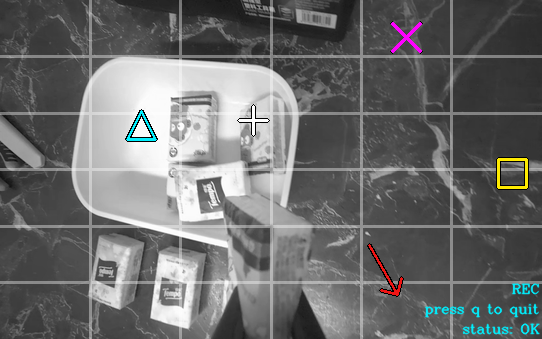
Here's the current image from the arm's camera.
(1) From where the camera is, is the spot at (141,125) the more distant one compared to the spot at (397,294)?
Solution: Yes
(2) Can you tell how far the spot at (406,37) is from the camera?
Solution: 248 millimetres
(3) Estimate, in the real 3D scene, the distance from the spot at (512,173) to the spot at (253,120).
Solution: 268 millimetres
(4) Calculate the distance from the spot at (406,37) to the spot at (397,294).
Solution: 267 millimetres
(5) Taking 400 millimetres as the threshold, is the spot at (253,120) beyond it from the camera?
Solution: No
